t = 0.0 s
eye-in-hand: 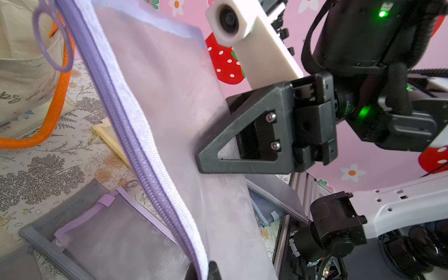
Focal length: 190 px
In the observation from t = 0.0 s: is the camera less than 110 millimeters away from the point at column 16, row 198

No

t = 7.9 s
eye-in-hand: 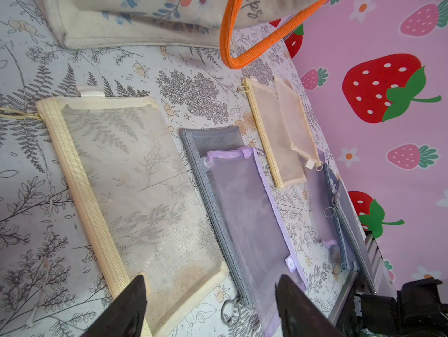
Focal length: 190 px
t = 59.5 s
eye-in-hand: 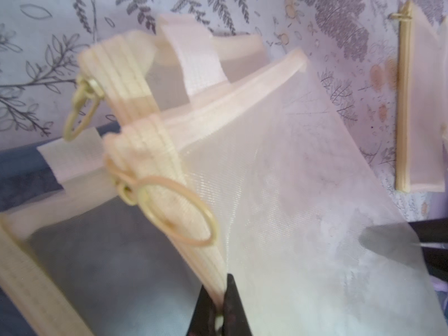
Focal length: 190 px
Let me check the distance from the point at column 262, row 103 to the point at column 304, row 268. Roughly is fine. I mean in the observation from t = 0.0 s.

roughly 374 millimeters

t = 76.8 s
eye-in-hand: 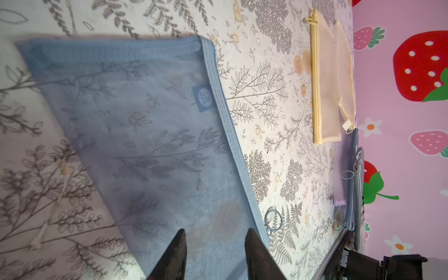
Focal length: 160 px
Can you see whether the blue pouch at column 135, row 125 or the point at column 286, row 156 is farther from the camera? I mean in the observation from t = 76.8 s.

Probably the point at column 286, row 156.

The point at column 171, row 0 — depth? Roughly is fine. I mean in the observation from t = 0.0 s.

Maybe 643 millimeters.

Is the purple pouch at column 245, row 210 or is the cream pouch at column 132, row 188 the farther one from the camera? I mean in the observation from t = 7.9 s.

Probably the purple pouch.

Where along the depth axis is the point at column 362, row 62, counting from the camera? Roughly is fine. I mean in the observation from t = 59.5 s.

The point at column 362, row 62 sits about 215 millimeters away.

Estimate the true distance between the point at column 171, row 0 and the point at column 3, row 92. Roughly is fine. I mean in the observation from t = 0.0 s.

My estimate is 571 millimeters.

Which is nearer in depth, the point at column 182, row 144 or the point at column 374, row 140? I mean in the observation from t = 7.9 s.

The point at column 182, row 144, by the look of it.

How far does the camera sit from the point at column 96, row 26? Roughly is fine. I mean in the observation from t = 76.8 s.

I'd say 94 millimeters.

